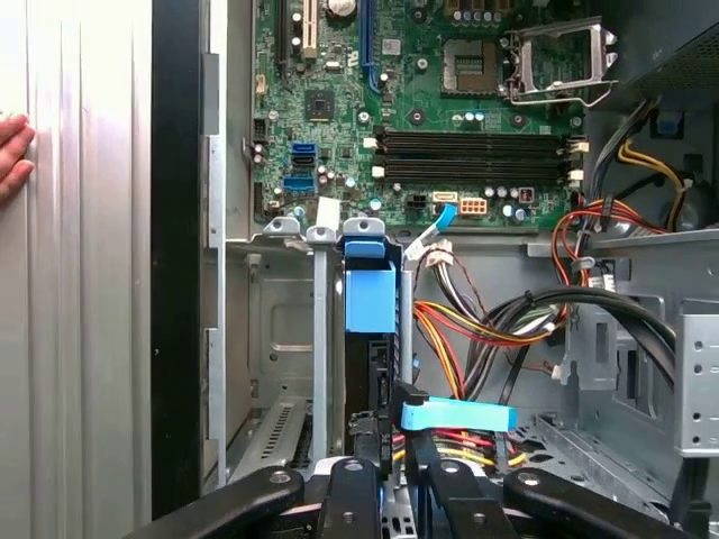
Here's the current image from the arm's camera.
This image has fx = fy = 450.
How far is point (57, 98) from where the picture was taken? ~33.7 centimeters.
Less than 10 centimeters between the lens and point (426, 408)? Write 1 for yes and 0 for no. 0
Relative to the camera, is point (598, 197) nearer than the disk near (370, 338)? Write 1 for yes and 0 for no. 0
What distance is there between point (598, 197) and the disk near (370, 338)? ~22.8 centimeters.
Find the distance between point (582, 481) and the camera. ~24.9 centimeters.
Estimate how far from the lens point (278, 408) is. ~32.2 centimeters.
